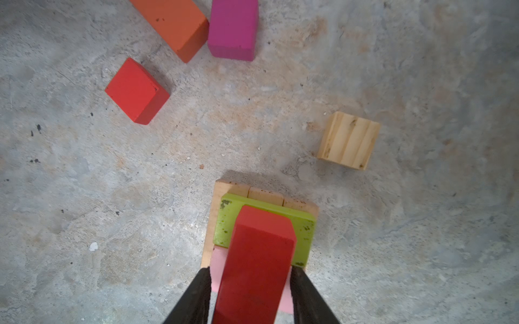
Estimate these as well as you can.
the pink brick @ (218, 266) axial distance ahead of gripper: 0.7 inches.
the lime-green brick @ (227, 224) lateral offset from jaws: 0.5 inches to the left.
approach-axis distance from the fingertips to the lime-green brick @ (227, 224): 1.1 inches.
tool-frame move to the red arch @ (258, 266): 0.2 inches to the right / 0.6 inches up / 0.2 inches back.
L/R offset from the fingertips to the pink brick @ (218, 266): 0.8 inches to the left.
